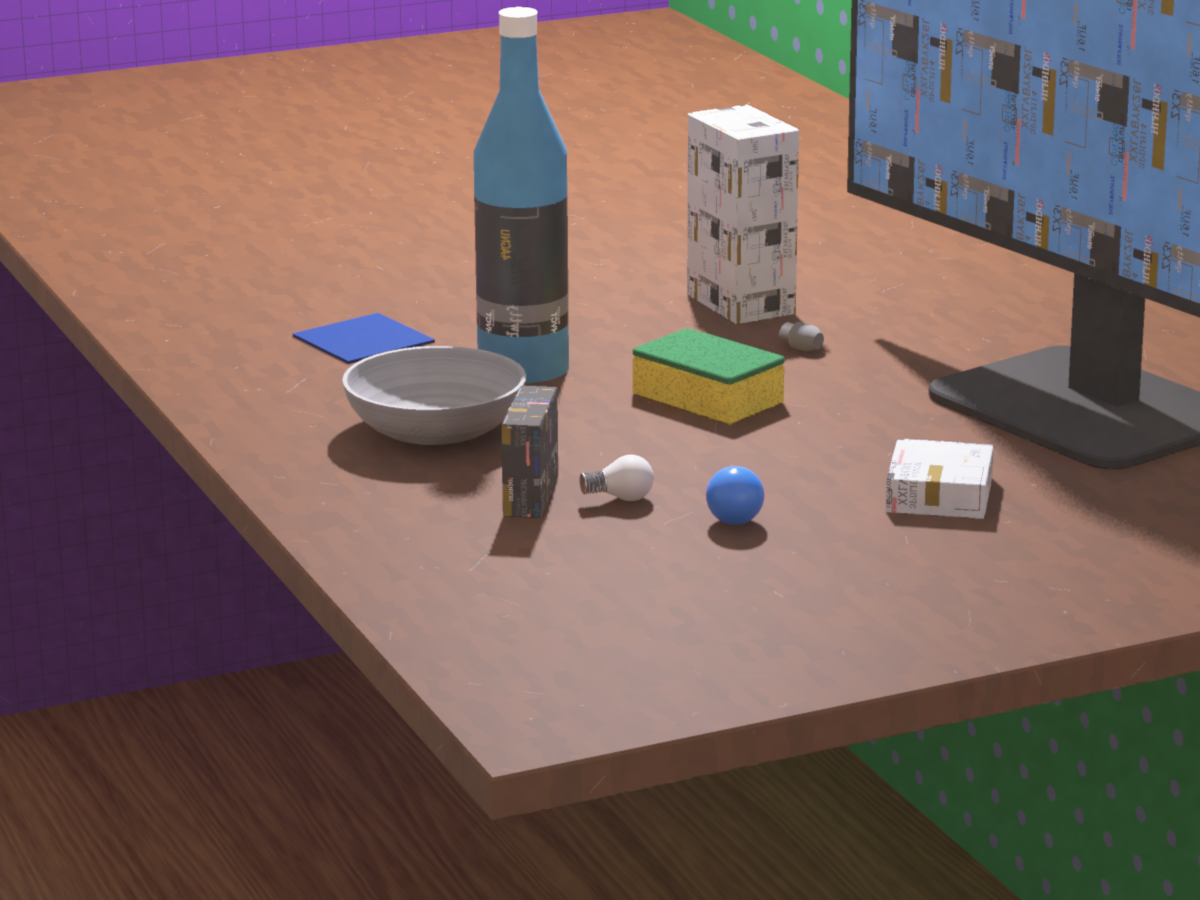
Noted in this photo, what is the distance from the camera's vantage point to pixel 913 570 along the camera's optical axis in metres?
2.308

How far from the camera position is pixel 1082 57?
251.0cm

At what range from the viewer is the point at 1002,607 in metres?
2.248

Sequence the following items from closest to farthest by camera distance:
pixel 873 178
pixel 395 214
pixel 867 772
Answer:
pixel 873 178
pixel 395 214
pixel 867 772

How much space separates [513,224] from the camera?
2.618m

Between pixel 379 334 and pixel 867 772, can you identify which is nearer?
pixel 379 334

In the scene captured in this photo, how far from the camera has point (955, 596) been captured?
7.434 feet

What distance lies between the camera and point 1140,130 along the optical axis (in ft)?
8.128

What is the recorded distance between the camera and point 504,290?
8.665 ft

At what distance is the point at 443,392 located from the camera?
2.611m

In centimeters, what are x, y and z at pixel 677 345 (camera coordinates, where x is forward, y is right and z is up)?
(263.3, 6.3, 8.5)

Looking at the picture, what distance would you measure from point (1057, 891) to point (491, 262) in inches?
41.97

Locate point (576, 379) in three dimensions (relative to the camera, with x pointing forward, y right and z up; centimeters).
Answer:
(267.5, -1.9, 5.8)

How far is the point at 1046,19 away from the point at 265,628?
1.667 m

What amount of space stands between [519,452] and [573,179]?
0.864 m

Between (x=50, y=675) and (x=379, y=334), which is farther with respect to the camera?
(x=50, y=675)

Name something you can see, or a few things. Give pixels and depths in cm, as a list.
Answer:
- box (529,451): 238.2 cm
- sponge (708,375): 257.5 cm

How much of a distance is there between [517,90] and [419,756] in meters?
1.285
